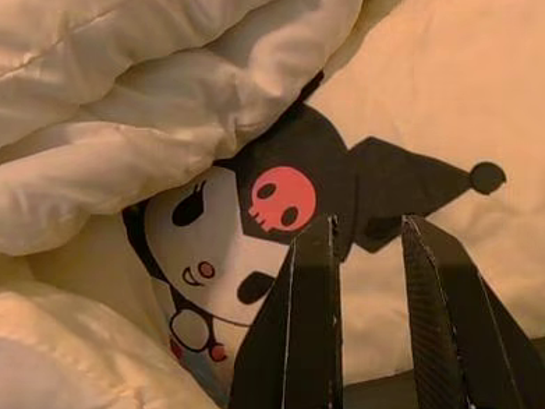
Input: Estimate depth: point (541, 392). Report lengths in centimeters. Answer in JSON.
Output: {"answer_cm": 7.0}
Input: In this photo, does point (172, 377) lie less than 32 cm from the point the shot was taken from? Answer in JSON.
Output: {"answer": true}
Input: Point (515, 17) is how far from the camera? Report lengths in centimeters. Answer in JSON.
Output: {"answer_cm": 34.1}
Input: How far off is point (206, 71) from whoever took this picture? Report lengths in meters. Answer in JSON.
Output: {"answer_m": 0.330}
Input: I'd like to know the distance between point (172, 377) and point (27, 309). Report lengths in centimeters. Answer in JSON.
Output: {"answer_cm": 6.2}
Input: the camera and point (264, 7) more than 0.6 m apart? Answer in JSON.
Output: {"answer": false}
